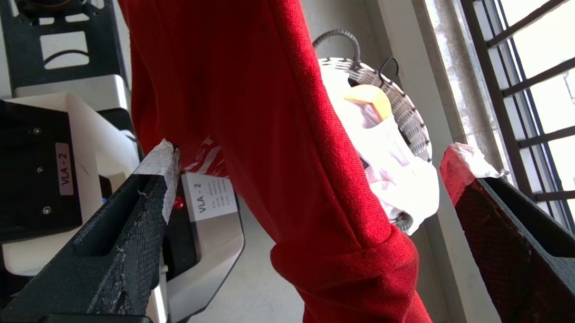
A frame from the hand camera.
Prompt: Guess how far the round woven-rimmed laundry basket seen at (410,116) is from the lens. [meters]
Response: It's 0.778 m away.

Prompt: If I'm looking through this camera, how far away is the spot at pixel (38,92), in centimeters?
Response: About 48.2 cm from the camera.

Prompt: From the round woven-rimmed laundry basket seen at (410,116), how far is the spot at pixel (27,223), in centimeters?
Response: Roughly 72.6 cm in a straight line.

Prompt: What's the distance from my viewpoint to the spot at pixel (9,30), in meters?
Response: Roughly 0.498 m.

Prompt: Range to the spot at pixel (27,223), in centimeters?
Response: Roughly 23.8 cm from the viewpoint.

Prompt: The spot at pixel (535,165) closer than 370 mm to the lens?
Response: Nope.

